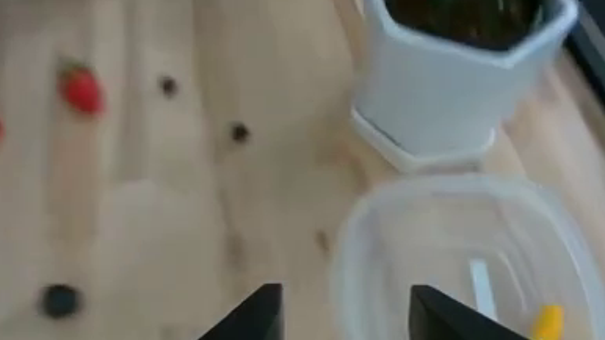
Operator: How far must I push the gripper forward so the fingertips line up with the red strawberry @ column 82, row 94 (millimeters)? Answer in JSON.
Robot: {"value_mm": 356}
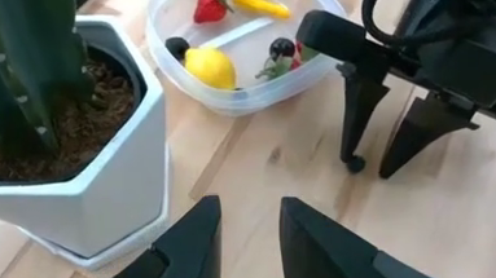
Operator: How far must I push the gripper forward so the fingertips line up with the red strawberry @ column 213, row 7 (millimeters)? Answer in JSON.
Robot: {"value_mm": 386}
